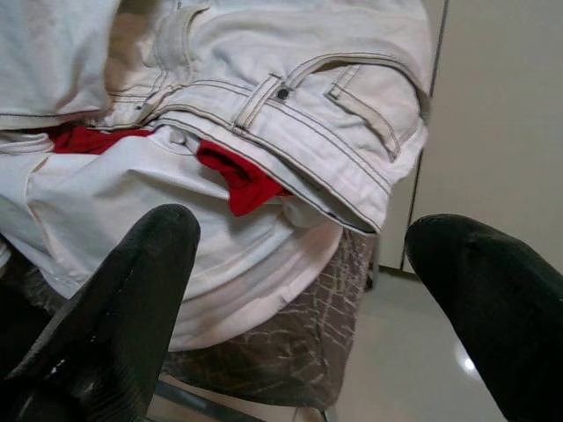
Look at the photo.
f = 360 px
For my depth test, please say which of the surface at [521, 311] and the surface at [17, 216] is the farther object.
surface at [17, 216]
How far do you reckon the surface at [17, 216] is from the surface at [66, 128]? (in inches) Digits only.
3.2
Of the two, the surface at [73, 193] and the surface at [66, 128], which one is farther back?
surface at [66, 128]
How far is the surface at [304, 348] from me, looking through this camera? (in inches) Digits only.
15.1
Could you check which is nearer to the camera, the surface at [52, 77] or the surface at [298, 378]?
surface at [52, 77]
